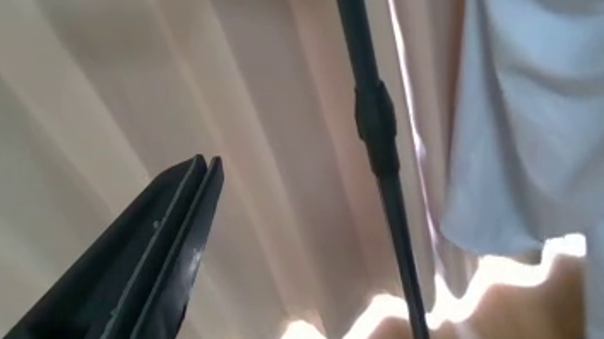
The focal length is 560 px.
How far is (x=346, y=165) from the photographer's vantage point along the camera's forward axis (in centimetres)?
92.2

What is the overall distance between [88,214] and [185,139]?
0.206 meters

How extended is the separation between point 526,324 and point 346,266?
383 mm

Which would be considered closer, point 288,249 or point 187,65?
point 187,65

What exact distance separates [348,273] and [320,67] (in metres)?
0.459

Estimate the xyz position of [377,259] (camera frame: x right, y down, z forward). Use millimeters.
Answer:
(148, 176, 1086)

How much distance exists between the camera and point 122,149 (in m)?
0.798

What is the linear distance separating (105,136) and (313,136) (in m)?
0.289

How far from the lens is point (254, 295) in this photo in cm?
109.6

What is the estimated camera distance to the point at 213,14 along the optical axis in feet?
2.223

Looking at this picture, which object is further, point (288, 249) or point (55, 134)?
point (288, 249)

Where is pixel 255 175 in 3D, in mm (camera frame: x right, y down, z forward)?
(-69, 9, 884)

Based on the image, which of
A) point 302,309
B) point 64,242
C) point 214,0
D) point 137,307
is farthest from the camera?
point 302,309

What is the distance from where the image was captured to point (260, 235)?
1008 mm

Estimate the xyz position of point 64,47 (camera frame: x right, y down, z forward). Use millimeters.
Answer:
(-268, -139, 685)

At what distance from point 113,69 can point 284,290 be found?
575mm

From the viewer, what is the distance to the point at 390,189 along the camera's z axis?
0.510 metres

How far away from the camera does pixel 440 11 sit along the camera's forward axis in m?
0.712

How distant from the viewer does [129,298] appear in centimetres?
11.1

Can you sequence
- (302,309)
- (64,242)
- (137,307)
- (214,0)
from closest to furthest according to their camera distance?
(137,307), (214,0), (64,242), (302,309)

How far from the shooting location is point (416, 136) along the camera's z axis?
33.28 inches

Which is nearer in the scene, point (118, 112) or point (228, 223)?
point (118, 112)

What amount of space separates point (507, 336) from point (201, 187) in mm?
1063
